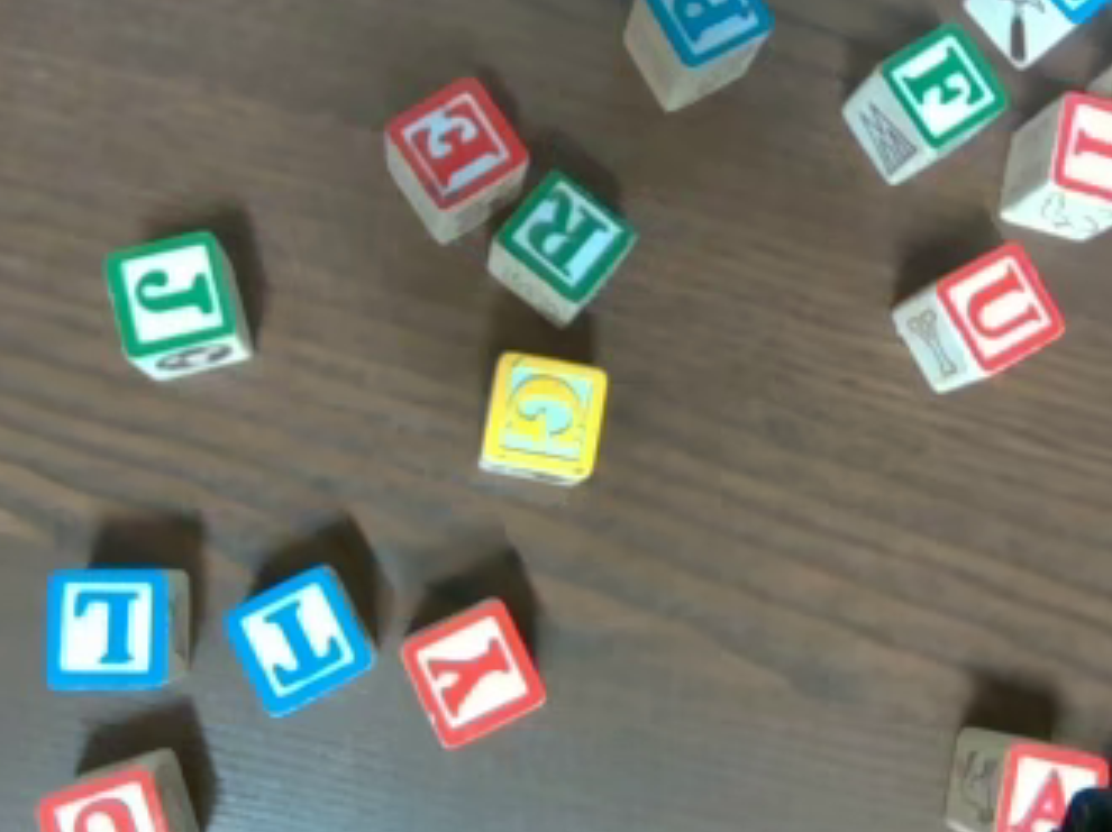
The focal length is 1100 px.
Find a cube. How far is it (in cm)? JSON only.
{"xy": [928, 99], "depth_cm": 31.1}
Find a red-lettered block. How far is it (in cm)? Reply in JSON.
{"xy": [473, 668], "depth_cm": 28.6}
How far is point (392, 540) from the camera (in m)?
0.318
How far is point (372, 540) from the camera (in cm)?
31.8
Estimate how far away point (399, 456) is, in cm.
32.1
